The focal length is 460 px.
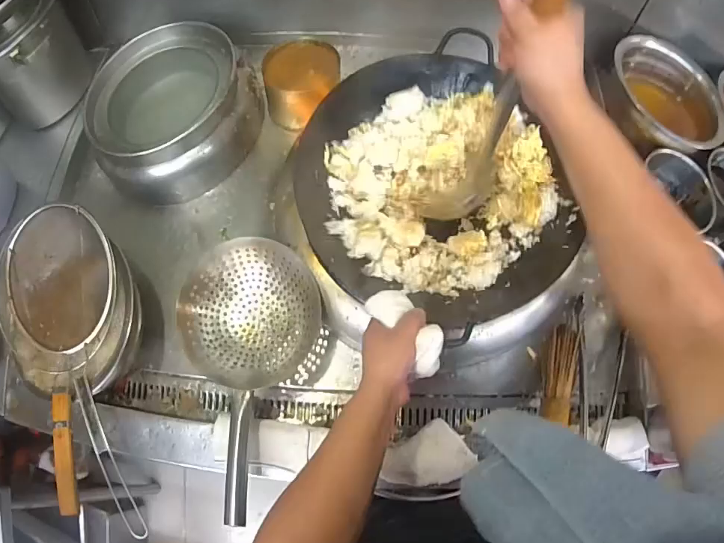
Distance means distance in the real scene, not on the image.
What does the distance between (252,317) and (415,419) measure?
321 mm

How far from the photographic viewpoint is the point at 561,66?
0.31m

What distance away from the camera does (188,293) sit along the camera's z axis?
726mm

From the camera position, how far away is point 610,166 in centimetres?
31.7

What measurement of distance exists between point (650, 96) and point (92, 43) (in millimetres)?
1377

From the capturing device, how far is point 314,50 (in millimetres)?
824

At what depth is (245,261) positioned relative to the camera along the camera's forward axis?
29.58 inches

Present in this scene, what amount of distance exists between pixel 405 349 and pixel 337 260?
0.645 feet

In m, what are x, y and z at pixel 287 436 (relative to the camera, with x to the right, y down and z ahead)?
(-0.121, 0.252, 0.673)

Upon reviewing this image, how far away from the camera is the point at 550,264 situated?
0.65m

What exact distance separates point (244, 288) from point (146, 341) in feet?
0.74

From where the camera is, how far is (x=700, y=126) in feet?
2.68

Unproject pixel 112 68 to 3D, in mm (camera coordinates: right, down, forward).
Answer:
(-536, -411, 791)

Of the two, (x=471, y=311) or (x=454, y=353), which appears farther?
(x=454, y=353)

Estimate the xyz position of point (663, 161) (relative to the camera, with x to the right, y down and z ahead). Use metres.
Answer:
(0.574, -0.216, 0.730)

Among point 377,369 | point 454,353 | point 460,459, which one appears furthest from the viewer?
point 454,353

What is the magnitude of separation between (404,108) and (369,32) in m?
0.39

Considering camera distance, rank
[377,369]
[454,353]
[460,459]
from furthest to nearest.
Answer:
[454,353] → [460,459] → [377,369]

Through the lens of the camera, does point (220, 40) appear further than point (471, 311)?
Yes

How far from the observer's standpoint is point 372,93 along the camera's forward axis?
70.1cm

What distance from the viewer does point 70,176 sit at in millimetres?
900

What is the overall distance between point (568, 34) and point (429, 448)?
0.54 metres
